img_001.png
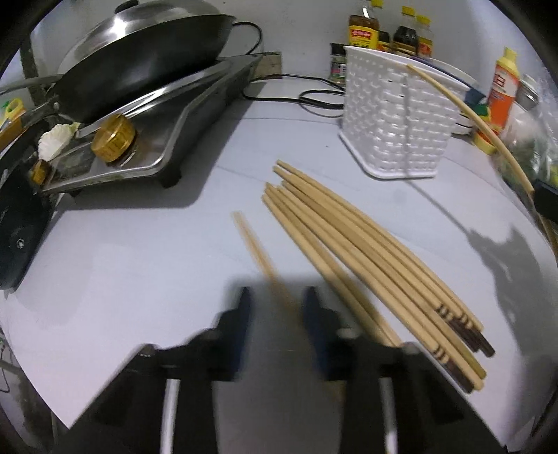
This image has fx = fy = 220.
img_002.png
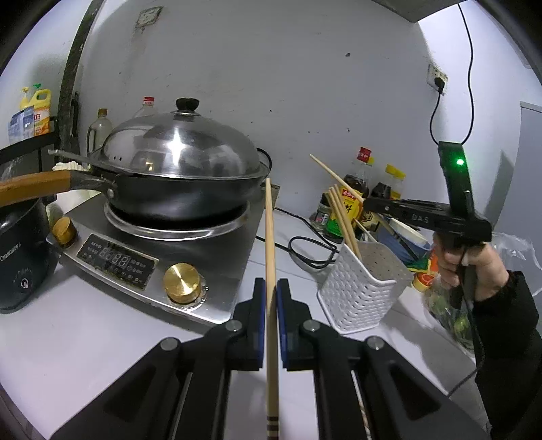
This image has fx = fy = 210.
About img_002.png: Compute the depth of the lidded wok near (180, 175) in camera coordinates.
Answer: The lidded wok near (180, 175) sits about 21.0 cm away.
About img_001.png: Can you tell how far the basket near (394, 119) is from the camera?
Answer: Approximately 13.1 cm.
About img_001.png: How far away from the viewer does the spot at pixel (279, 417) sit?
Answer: Maybe 8.9 cm.
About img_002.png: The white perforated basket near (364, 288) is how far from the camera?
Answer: Approximately 24.2 cm.
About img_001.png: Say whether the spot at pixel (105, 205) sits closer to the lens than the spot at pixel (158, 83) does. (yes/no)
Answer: No
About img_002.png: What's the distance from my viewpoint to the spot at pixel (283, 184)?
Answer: That's 61.5 cm.
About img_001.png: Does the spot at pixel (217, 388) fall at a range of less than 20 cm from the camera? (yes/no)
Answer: Yes
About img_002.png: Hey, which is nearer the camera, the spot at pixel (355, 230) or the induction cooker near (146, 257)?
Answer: The induction cooker near (146, 257).
